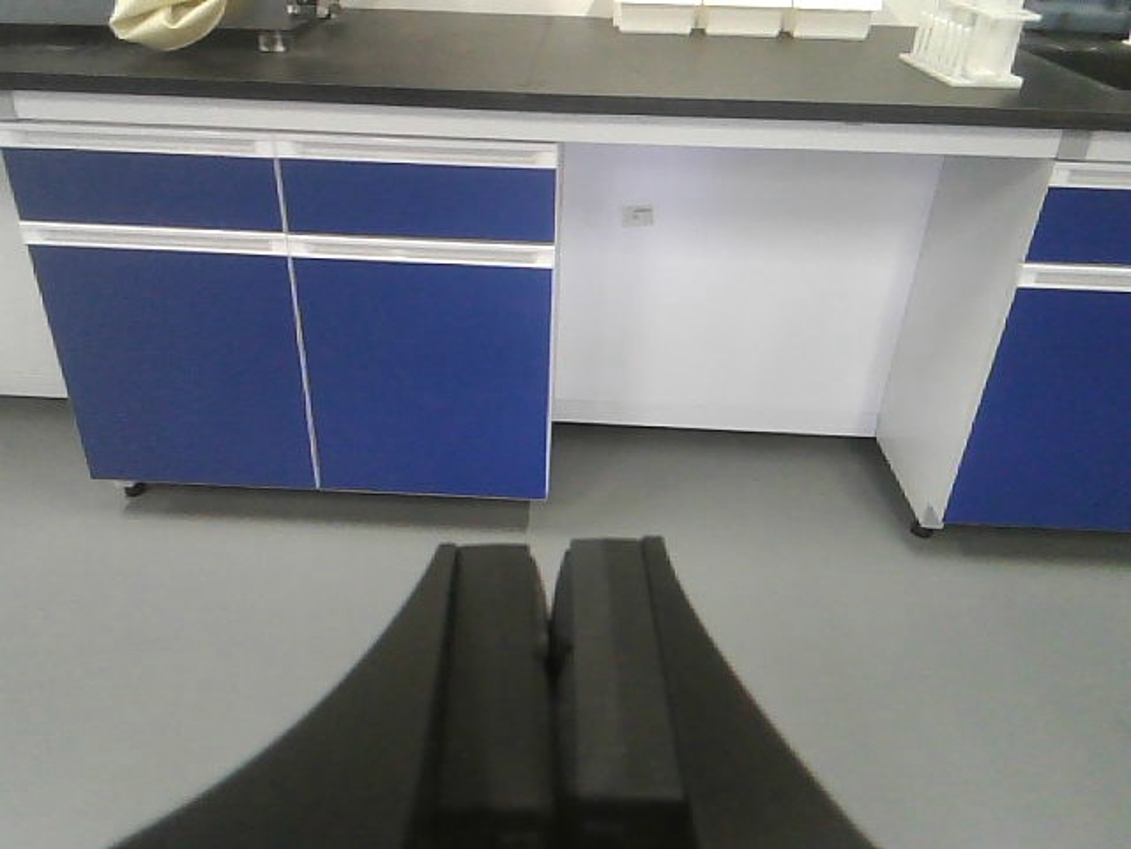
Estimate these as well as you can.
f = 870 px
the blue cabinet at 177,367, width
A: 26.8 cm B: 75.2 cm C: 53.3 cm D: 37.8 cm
D
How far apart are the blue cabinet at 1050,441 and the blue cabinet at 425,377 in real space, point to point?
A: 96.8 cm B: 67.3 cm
A
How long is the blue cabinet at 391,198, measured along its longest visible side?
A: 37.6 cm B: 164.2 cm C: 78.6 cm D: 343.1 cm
A
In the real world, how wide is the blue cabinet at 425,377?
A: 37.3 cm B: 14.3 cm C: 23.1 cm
A
